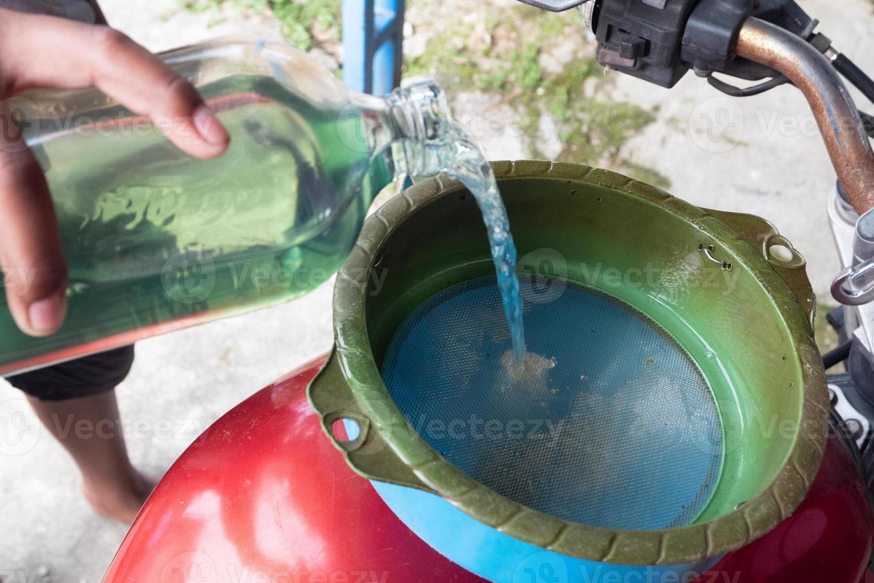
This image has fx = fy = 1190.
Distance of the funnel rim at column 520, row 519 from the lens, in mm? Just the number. 391
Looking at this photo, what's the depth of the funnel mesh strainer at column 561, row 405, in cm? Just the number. 49.2
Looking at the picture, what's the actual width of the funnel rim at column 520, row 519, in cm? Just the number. 17.1
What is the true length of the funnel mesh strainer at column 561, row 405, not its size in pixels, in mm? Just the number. 144
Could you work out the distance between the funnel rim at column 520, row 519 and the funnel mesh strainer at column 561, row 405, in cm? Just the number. 10.9
